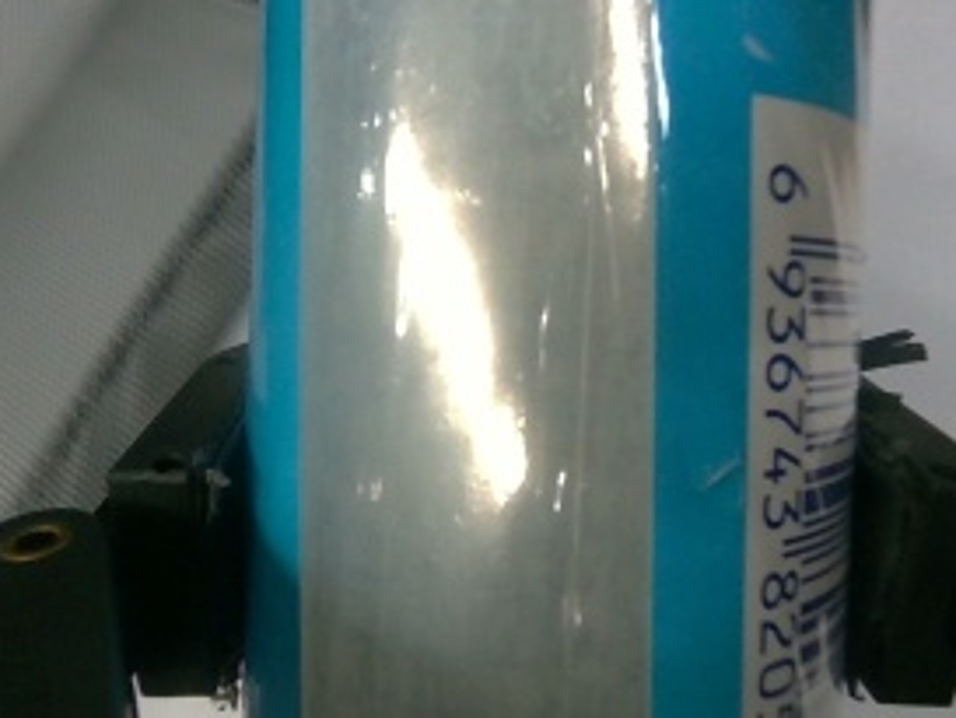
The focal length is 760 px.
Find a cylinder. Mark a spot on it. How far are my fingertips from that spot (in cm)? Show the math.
Where the fingertips would meet: pixel (499, 415), depth ≈ 11.2 cm
Cylinder: pixel (562, 257), depth ≈ 6.1 cm
Forward = object depth - fingertip depth = 6.1 - 11.2 = -5.1 cm
Right of the fingertips ≈ 0.1 cm
Down from the fingertips ≈ -1.6 cm
Straight-line distance = sqrt(forward^2 + right^2 + down^2) = sqrt((-5.1)^2 + 0.1^2 + (-1.6)^2) = 5.3 cm
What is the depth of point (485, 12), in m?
0.061
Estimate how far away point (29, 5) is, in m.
0.334
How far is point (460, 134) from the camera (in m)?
0.062
